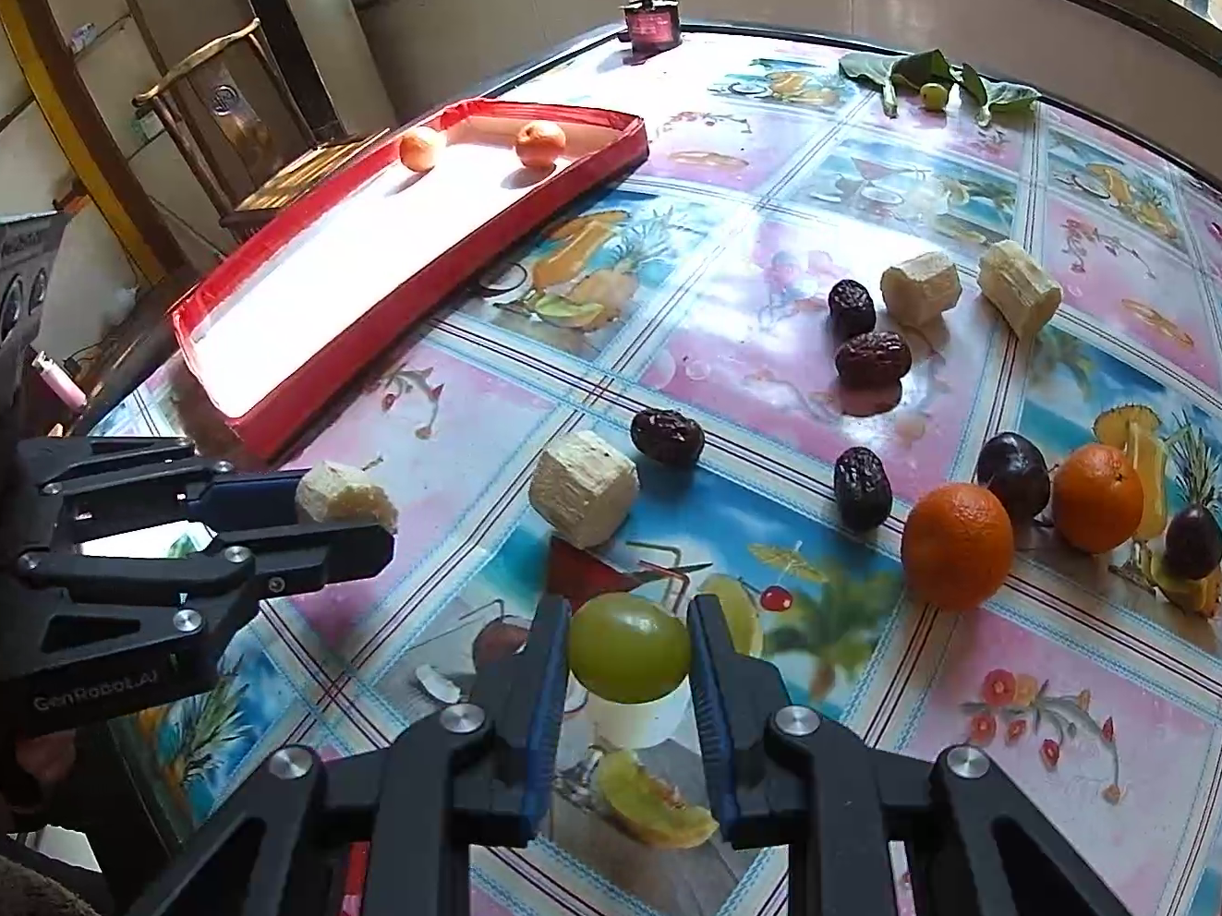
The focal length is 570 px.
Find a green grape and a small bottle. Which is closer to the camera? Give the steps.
Green grape: at (628, 648), depth ≈ 10.8 cm
Small bottle: at (654, 19), depth ≈ 45.8 cm
Comparison: 10.8 < 45.8
Closer: green grape
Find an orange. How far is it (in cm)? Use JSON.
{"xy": [956, 532], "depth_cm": 13.6}
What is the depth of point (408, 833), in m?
0.05
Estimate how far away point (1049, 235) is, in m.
0.24
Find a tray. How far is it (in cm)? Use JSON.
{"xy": [351, 265], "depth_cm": 31.8}
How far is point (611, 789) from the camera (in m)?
0.14
